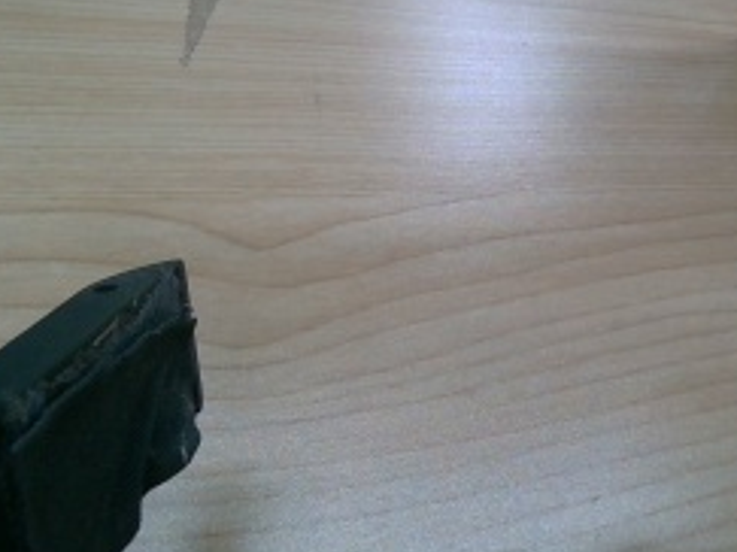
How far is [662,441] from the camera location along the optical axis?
0.396 ft

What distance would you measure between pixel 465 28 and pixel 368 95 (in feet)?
0.164

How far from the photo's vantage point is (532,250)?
0.150m

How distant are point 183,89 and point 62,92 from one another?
2.9 centimetres

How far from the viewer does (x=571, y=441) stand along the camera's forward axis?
0.394 feet

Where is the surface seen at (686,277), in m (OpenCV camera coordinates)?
(0.075, 0.000, 0.147)

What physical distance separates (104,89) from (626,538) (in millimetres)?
160

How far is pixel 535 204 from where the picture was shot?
0.159m

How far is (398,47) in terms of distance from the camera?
7.85 inches

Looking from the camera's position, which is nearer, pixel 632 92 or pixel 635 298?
pixel 635 298

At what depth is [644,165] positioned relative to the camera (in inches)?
6.75

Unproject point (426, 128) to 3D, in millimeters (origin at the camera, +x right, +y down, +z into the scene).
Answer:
(16, -39, 175)

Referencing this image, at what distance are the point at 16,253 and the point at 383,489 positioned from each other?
0.088m

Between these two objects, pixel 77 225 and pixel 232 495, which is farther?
pixel 77 225

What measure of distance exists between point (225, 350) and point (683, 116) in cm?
14.8

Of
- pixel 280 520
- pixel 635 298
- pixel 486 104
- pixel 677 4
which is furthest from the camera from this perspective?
pixel 677 4

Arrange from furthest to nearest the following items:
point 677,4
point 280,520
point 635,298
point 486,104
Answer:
point 677,4 → point 486,104 → point 635,298 → point 280,520

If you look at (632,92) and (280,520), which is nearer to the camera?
(280,520)

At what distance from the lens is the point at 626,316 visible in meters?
0.139

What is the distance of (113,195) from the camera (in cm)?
15.4

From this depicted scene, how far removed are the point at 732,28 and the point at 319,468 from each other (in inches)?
8.53

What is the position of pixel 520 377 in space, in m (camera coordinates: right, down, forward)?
(0.030, 0.020, 0.128)

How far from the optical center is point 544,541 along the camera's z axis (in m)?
0.109
